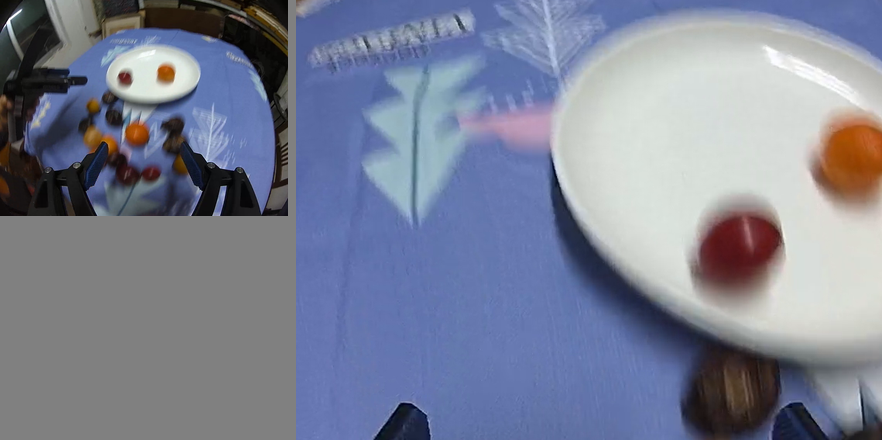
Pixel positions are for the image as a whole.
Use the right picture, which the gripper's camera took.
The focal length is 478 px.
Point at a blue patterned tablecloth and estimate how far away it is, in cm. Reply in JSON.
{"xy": [313, 278], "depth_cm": 24.5}
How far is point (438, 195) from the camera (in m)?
0.269
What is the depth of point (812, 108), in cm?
28.6
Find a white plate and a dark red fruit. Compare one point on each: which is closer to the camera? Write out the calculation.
White plate: at (646, 146), depth ≈ 27.0 cm
Dark red fruit: at (740, 247), depth ≈ 19.6 cm
Comparison: 19.6 < 27.0
Closer to the camera: dark red fruit
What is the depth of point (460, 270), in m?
0.242
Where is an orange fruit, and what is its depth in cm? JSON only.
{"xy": [856, 153], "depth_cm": 22.2}
